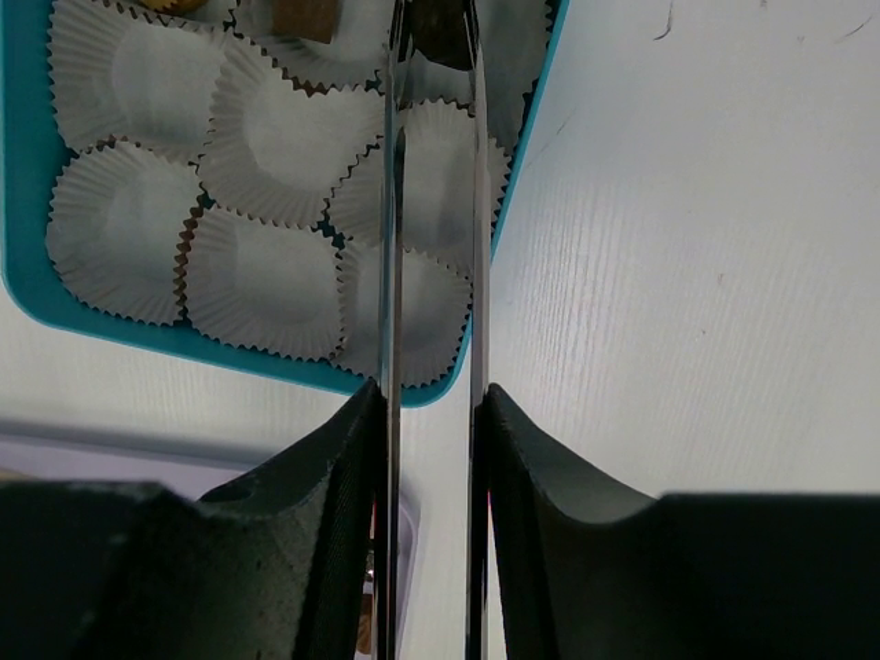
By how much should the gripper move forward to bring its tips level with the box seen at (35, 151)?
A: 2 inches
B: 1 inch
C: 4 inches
C
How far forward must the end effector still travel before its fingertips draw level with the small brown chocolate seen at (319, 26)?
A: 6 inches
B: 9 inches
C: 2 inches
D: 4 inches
A
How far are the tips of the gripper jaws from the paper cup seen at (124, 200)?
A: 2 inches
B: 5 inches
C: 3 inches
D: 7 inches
D
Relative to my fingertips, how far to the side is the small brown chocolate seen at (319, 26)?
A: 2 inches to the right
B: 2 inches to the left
B
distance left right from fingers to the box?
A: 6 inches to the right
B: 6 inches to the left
B
